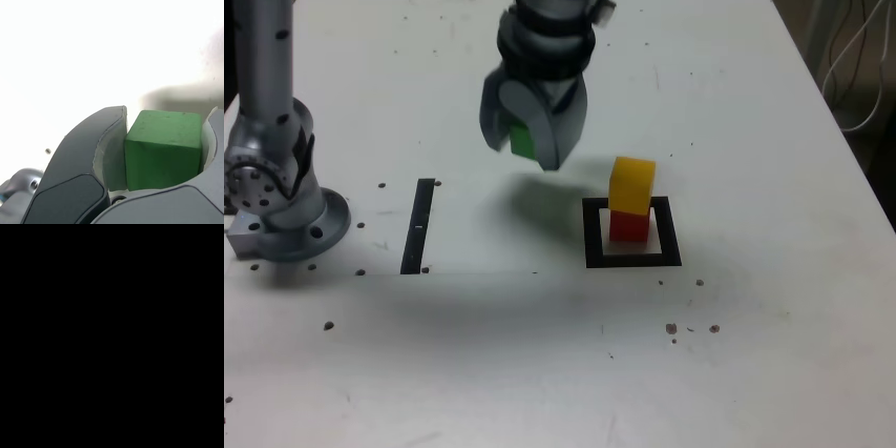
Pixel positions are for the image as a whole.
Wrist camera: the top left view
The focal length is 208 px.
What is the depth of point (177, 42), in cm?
16.3
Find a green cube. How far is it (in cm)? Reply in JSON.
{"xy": [165, 149], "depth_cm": 10.5}
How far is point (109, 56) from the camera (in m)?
0.19
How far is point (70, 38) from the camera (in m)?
0.19
